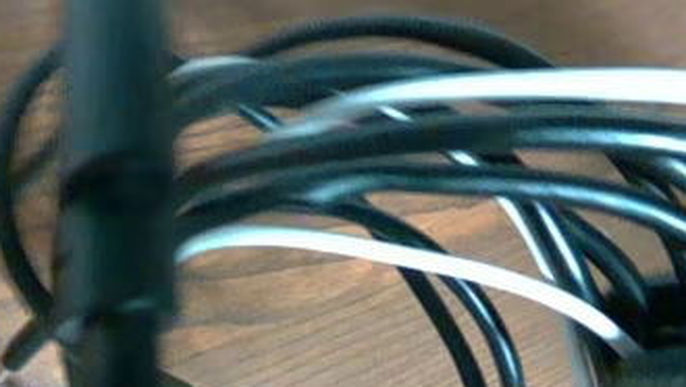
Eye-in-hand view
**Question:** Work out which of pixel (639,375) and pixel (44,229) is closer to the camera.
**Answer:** pixel (639,375)

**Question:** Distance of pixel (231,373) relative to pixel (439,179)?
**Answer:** 7.5 in

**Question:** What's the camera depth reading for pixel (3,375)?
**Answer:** 8.6 in

